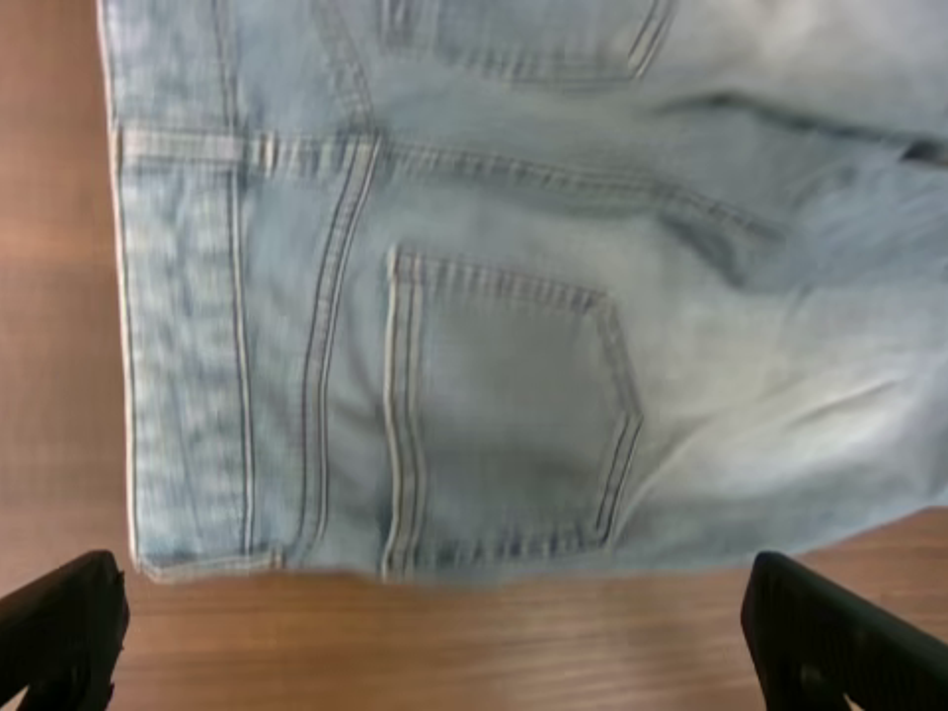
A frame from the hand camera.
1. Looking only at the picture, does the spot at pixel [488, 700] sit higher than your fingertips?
no
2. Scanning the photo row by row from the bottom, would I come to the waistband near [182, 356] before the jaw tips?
no
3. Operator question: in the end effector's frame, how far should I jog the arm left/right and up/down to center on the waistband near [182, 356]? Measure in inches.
3.8 inches left / 1.4 inches down
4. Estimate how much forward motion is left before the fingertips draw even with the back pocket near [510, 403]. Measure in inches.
about 7.1 inches
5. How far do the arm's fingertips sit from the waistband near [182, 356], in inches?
about 7.1 inches
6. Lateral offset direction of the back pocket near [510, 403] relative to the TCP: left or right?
right
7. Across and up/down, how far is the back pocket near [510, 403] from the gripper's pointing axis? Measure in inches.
1.3 inches right / 2.9 inches down
